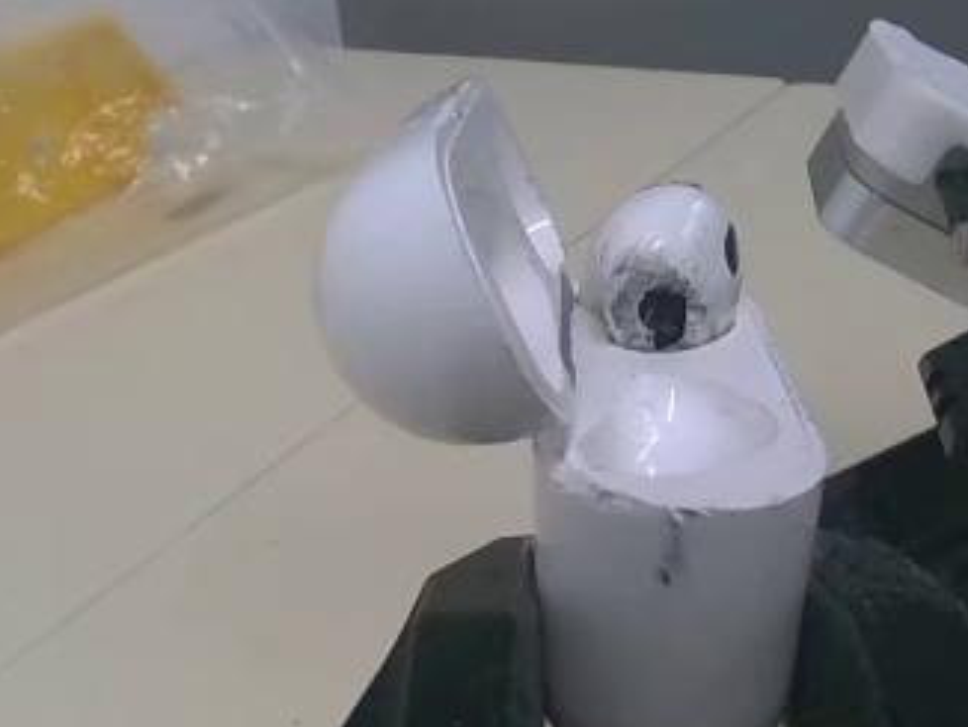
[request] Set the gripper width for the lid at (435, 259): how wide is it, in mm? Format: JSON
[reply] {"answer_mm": 18}
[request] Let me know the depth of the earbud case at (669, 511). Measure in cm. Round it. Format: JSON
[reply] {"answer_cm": 7}
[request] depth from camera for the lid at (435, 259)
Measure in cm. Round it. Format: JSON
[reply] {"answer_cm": 7}
